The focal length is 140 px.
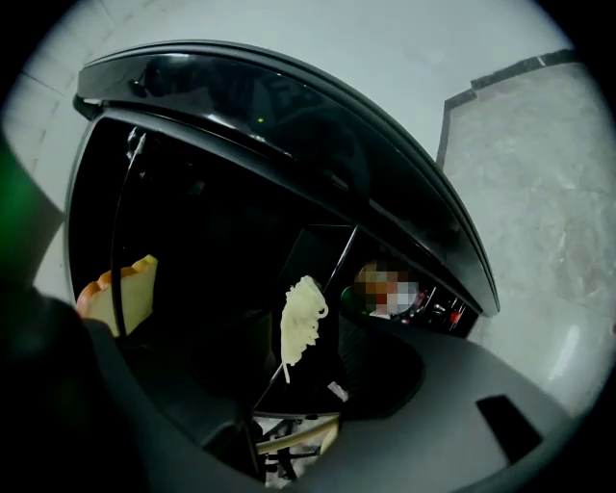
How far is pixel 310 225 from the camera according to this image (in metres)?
0.309

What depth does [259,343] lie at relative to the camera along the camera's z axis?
0.250 ft

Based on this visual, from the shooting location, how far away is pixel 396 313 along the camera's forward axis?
20.9 centimetres

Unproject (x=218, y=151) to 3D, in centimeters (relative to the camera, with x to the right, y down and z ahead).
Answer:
(-6.4, -6.8, 8.7)

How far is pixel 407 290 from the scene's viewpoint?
0.688 ft

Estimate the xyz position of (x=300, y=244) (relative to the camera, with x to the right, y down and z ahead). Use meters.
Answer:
(-0.012, 0.002, 0.315)

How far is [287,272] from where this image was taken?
321 mm

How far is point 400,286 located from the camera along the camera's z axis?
215 mm

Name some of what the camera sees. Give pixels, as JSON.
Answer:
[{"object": "bread", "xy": [130, 290]}, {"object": "pale food", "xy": [301, 324]}]

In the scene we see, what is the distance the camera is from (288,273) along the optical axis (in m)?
0.321

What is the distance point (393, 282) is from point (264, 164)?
25.5cm

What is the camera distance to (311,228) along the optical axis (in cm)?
31.0
